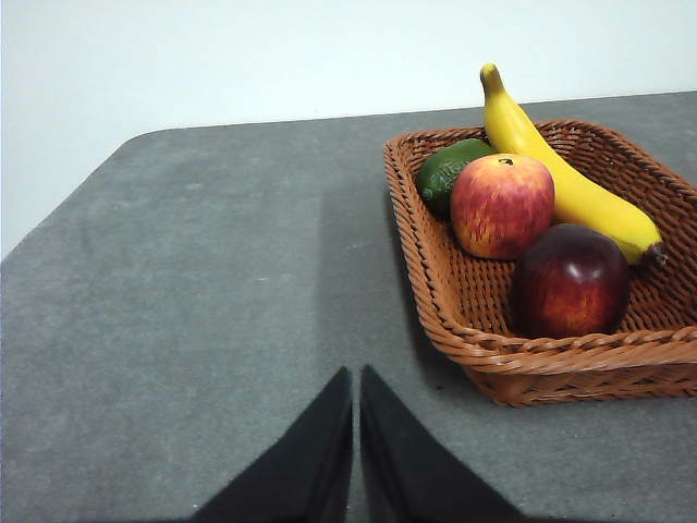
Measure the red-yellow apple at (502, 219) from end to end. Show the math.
True size ≈ 7.2 cm
Edge pixels: (502, 154), (502, 258)
Size in pixels = 258 − 154 = 104 px
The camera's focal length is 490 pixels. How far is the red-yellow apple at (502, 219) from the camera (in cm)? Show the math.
Depth = focal length × true size ÷ size in pixels = 490 × 7.2 ÷ 104 = 33.9 cm
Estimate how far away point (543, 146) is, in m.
0.390
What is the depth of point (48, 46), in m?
0.628
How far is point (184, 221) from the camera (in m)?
0.455
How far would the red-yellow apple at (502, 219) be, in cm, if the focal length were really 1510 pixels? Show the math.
Depth = focal length × true size ÷ size in pixels = 1510 × 7.2 ÷ 104 = 104.5 cm
